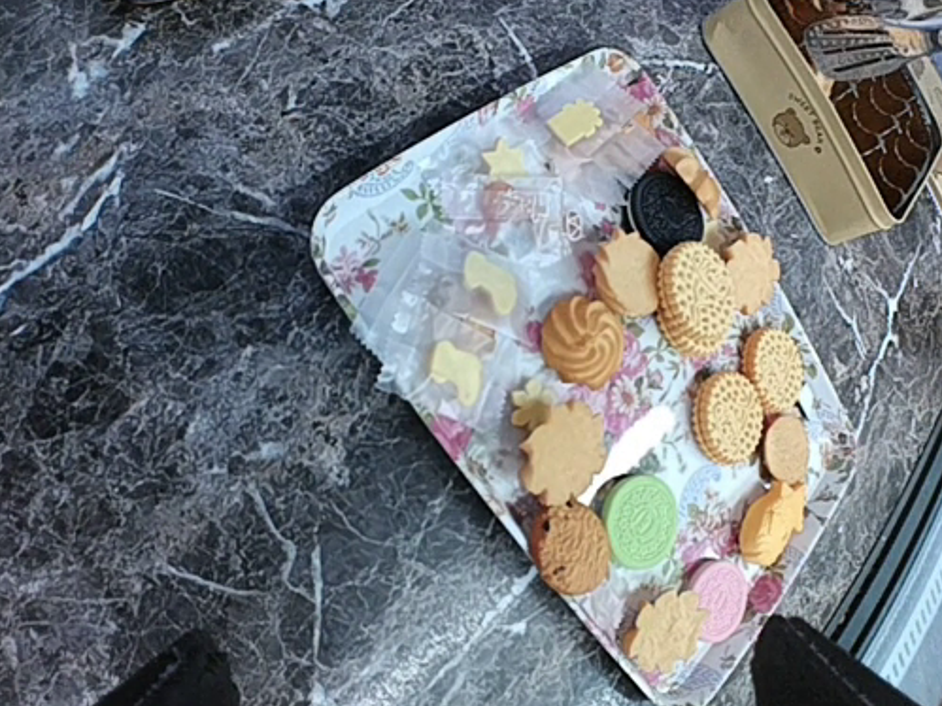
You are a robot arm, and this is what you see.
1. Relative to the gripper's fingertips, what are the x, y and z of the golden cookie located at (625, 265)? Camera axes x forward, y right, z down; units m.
(0.195, 0.062, -0.081)
